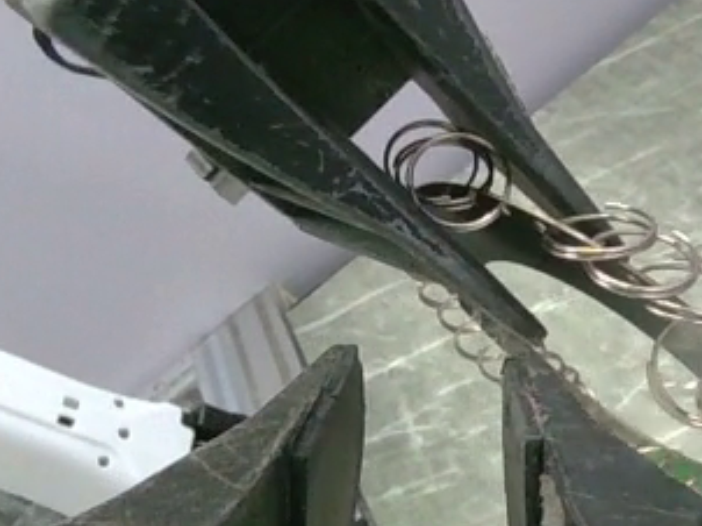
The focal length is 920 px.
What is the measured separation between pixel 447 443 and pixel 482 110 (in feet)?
1.449

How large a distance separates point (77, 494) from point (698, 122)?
47.4cm

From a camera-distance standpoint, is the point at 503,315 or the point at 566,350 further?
the point at 566,350

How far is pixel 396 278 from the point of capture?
0.737 m

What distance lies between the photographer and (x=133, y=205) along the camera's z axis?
75.0 cm

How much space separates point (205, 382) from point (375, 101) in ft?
1.917

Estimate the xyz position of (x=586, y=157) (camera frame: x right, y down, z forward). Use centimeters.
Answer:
(18.2, -8.1, 68.8)

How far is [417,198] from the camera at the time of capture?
19.7 centimetres

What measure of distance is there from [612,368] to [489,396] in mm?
88

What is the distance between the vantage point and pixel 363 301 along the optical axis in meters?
0.741

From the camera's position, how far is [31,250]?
2.449ft

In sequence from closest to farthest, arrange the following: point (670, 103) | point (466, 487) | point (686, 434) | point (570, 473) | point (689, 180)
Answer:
point (570, 473) < point (686, 434) < point (466, 487) < point (689, 180) < point (670, 103)

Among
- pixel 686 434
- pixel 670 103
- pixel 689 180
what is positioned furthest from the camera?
pixel 670 103

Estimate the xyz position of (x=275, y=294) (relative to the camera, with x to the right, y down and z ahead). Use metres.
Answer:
(-0.064, 0.027, 0.816)

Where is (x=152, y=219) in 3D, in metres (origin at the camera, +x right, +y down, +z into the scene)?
(-0.157, -0.035, 0.760)

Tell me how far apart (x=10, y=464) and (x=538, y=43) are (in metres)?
0.529

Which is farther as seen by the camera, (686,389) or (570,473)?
(686,389)

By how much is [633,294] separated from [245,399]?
58.6 centimetres

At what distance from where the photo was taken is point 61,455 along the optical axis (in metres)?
0.456

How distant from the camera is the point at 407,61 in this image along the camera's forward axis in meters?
0.217

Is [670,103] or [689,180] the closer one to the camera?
[689,180]

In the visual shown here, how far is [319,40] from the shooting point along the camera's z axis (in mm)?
217

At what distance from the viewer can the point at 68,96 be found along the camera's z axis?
0.688 metres
